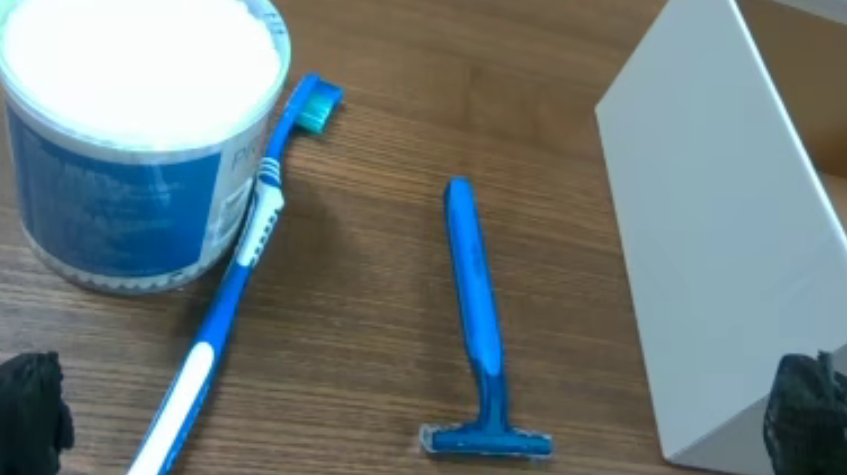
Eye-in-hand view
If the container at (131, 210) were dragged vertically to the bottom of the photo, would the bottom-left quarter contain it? yes
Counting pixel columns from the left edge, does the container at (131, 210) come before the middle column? yes
